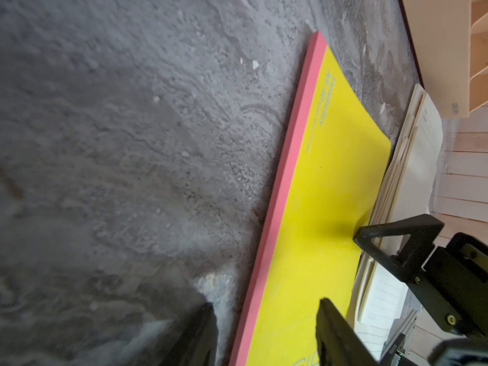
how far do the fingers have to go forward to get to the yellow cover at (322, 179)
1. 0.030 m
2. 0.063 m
2
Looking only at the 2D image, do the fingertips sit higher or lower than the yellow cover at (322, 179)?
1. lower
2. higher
1
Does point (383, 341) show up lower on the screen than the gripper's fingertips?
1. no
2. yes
2
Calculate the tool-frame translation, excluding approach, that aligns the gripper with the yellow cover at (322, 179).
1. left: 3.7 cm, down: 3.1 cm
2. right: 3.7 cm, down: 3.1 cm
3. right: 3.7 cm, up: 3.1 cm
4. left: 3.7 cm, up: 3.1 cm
3
